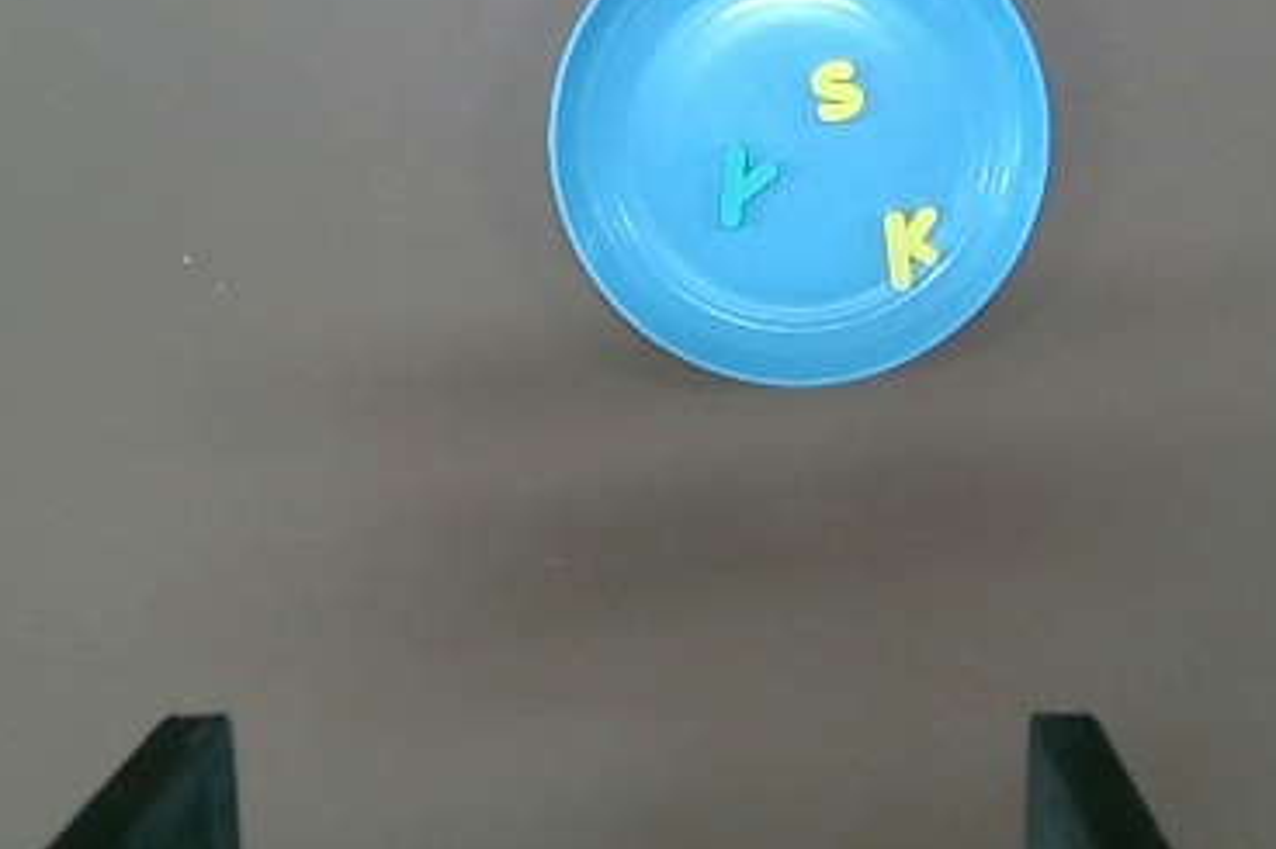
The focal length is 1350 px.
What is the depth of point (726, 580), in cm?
58.7
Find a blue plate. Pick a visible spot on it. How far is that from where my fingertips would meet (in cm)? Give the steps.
Where the fingertips would meet: pixel (637, 744), depth ≈ 16.4 cm
Blue plate: pixel (799, 116), depth ≈ 54.9 cm
Ahead = object depth − fingertip depth = 54.9 − 16.4 = 38.5 cm
Right of the fingertips ≈ 4.2 cm
Down from the fingertips ≈ -11.1 cm
Distance = √(ahead² + right² + down²) = √(38.5² + 4.2² + (-11.1)²) = 40.3 cm
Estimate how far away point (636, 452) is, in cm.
57.8
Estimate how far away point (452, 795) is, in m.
0.604
